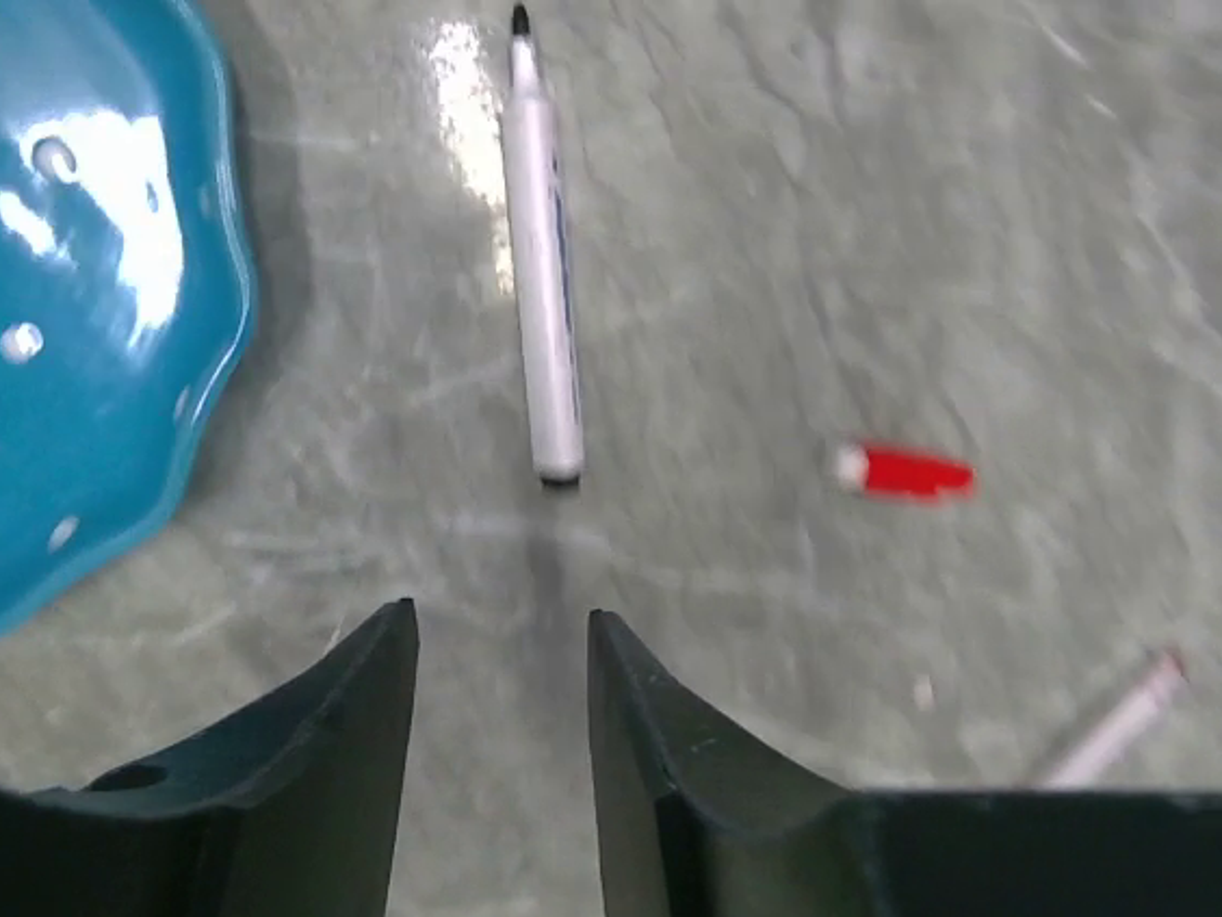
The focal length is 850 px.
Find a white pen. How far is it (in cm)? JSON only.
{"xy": [527, 120], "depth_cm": 19.3}
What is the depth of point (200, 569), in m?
0.22
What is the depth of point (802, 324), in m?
0.22
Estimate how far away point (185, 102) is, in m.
0.17
